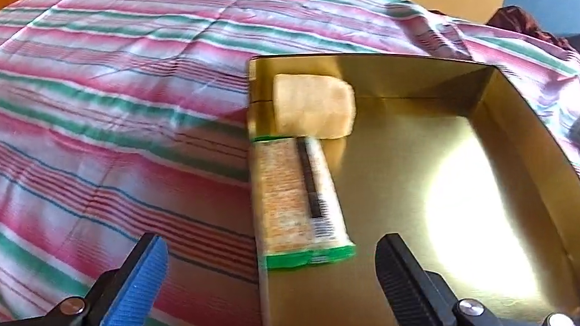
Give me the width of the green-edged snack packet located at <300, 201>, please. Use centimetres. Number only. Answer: 5.7
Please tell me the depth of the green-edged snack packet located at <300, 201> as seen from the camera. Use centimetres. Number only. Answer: 22.2
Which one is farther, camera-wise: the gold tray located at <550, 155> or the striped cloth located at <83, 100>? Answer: striped cloth
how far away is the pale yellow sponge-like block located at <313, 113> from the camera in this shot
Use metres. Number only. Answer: 0.269
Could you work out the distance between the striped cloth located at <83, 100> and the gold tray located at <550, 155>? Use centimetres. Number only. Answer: 46.2
